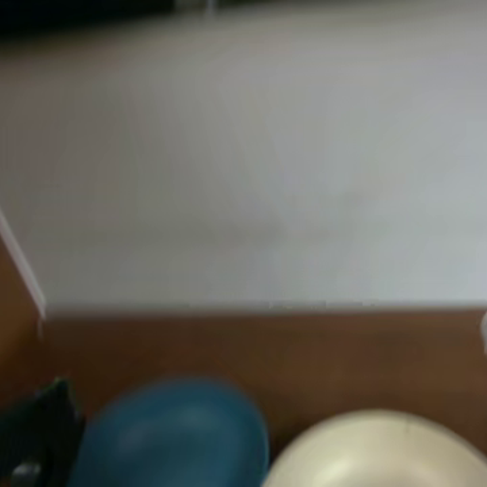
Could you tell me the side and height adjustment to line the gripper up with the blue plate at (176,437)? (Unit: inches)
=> left 5; down 13
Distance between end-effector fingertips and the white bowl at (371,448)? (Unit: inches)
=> 14
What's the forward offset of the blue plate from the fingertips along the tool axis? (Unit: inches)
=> 11
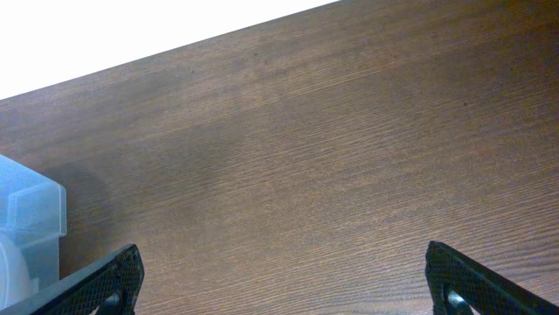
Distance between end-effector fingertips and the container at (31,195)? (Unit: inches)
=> 16
